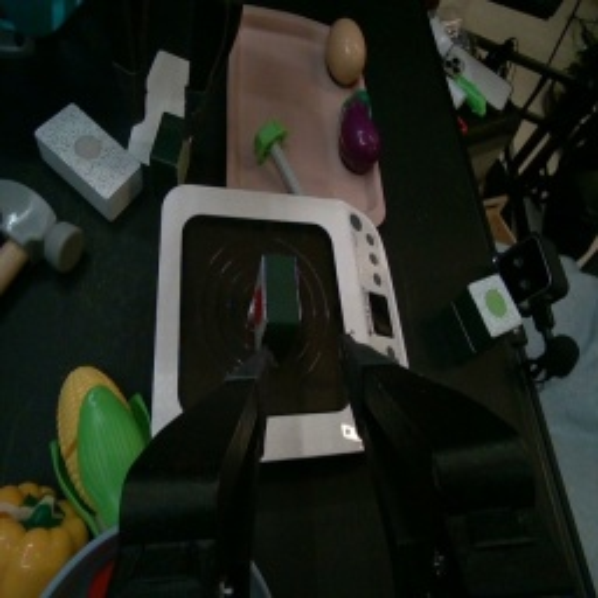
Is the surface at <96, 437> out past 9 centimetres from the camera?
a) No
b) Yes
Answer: b
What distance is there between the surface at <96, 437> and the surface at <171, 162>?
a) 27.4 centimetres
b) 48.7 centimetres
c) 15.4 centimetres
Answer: c
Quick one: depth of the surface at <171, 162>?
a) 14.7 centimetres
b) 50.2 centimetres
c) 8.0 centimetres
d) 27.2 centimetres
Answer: d
